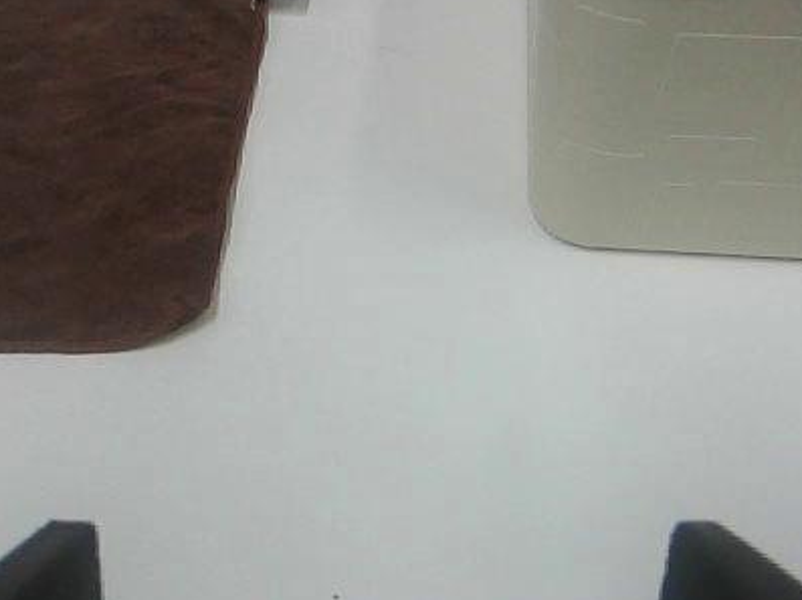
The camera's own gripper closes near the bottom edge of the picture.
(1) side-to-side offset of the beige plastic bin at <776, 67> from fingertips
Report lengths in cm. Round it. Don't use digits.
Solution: right fourteen centimetres
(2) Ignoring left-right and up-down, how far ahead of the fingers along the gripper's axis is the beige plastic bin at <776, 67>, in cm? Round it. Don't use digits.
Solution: twenty-four centimetres
